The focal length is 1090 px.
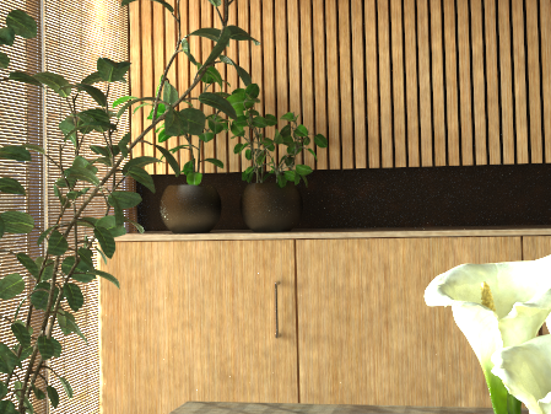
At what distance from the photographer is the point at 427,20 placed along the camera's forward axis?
6.57 metres

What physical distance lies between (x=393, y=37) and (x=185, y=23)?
52.2 inches

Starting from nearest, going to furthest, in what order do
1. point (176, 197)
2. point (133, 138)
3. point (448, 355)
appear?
point (448, 355), point (176, 197), point (133, 138)

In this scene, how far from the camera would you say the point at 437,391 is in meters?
5.99

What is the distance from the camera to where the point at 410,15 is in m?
6.59

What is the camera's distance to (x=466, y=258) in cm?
595

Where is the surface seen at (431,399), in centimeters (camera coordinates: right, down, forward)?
(84, 104, 600)

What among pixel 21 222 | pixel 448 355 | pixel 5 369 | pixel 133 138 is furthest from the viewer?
pixel 133 138

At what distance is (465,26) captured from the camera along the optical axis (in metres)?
6.53

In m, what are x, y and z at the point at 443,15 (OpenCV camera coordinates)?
(1.05, -1.19, 6.75)

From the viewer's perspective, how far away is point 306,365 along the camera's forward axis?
613 cm

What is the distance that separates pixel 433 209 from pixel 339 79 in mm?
1010

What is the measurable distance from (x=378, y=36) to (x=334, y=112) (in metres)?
0.59

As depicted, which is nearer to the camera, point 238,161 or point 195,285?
point 195,285

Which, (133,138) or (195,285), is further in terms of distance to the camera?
(133,138)

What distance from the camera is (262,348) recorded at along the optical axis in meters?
6.19

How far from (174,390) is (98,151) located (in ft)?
6.20

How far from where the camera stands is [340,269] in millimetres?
6089

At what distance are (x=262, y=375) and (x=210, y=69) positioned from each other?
5.90 ft

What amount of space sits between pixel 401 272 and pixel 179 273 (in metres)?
1.27

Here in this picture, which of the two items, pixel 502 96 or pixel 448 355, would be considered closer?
pixel 448 355

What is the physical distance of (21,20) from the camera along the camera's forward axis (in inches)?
166

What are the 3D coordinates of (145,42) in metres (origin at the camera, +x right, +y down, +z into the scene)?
(-0.84, -1.06, 6.94)
